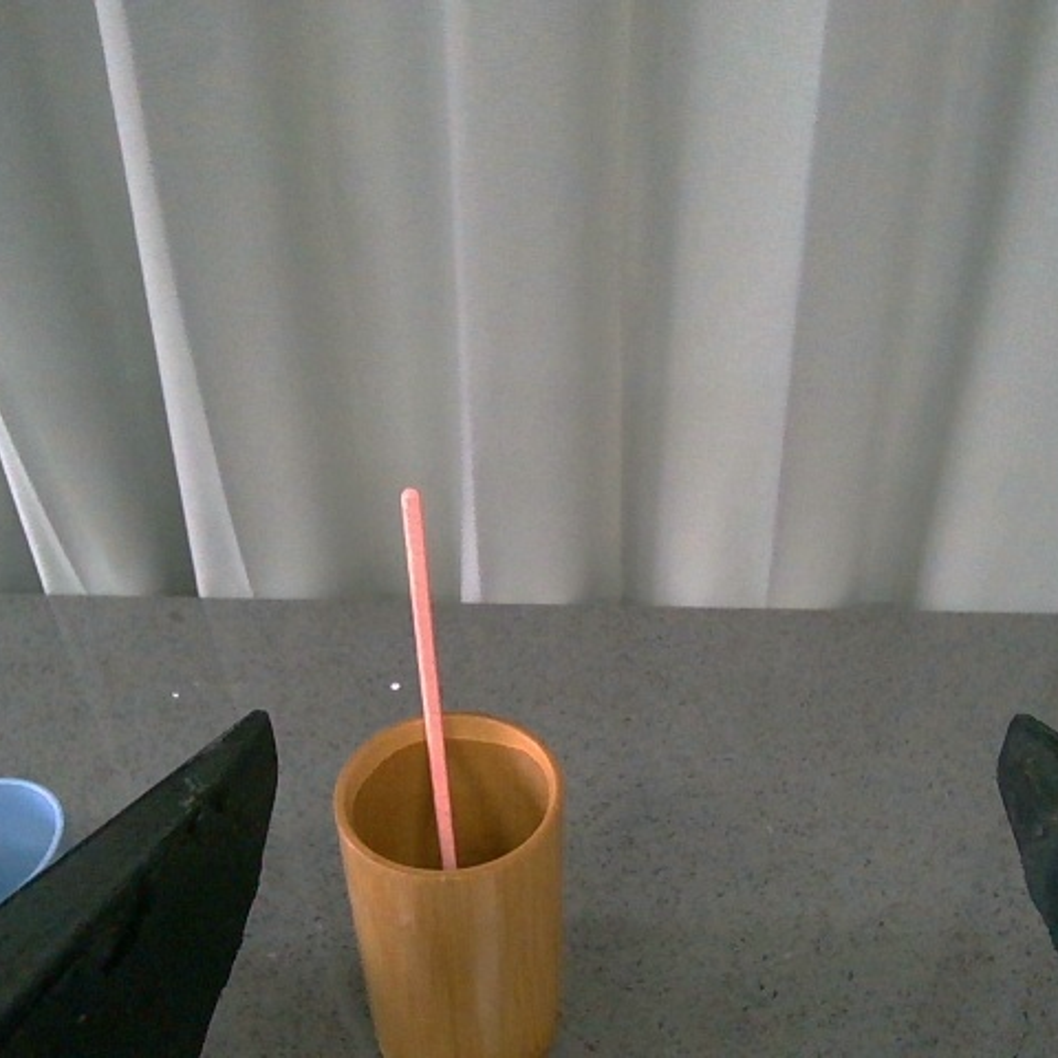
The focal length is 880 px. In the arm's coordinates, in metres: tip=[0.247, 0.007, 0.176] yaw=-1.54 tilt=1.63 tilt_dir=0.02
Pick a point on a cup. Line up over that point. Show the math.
Cup: at (457, 946)
Going straight down, the gripper lands: below the image
Offset right in the image ≈ -0.044 m
Offset up in the image ≈ 0.123 m
Image right, in the arm's axes = (cos(yaw), sin(yaw)) = (cos(-1.54), sin(-1.54)) = (0.031, -1.000)
Image up, in the arm's axes = (-sin(yaw), cos(yaw)) = (1.000, 0.031)
Move = offset right * image right + offset up * image up = -0.044 * (0.031, -1.000) + 0.123 * (1.000, 0.031) = (0.122, 0.048) m
New position = tip + move = (0.247, 0.007) + (0.122, 0.048) = (0.369, 0.055) m
Length of the move = sqrt(0.122^2 + 0.048^2) = 0.131 m
Already lined up (within 0.02 m)? 0.131 >= 0.02, so no
